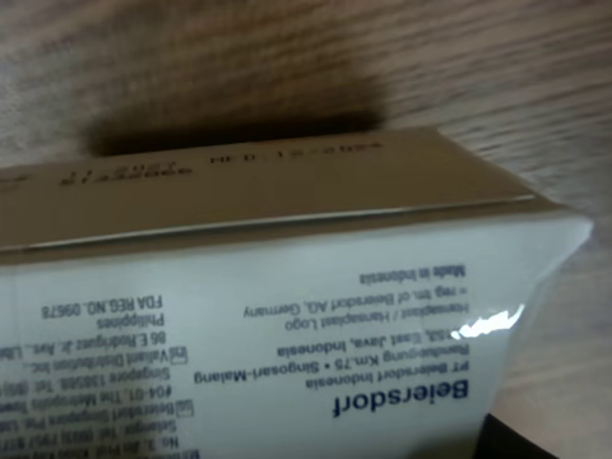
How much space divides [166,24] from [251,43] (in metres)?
0.01

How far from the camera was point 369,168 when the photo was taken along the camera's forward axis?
6.6 cm

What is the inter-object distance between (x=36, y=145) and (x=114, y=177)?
0.083 ft

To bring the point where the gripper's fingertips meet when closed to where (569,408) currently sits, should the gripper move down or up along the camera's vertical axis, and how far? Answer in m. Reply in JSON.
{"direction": "down", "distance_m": 0.023}

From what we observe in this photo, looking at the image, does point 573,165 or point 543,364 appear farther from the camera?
point 543,364

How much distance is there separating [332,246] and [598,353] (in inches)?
4.61

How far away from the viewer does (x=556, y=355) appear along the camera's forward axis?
0.12 m

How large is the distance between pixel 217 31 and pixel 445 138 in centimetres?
4.6

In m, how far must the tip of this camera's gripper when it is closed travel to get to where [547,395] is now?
0.09

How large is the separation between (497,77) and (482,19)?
0.037 feet

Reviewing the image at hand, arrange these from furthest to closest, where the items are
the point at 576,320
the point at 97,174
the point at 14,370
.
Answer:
the point at 576,320 > the point at 97,174 > the point at 14,370

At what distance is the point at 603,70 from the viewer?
0.09 m

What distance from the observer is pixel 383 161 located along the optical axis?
6.9 cm

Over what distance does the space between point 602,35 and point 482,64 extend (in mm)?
22

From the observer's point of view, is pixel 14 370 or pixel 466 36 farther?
pixel 466 36

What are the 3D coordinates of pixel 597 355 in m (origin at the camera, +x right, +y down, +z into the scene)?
(0.084, 0.037, 0.127)

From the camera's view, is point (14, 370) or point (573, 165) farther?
point (573, 165)

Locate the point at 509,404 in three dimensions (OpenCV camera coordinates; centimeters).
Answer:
(6.3, 5.5, 13.5)

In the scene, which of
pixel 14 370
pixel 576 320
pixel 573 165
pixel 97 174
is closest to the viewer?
pixel 14 370

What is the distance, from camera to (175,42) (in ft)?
0.23

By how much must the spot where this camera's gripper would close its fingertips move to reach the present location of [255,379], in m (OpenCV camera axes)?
(0.002, -0.016, -0.043)

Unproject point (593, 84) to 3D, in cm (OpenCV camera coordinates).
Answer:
(5.6, -2.9, 8.6)

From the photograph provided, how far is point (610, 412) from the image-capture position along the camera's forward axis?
14.2 cm

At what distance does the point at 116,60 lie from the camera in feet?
0.23

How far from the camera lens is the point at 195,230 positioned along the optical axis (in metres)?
0.05

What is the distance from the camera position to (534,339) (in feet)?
0.40

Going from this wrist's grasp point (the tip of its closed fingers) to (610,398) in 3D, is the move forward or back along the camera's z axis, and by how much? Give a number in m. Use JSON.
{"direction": "forward", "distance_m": 0.044}
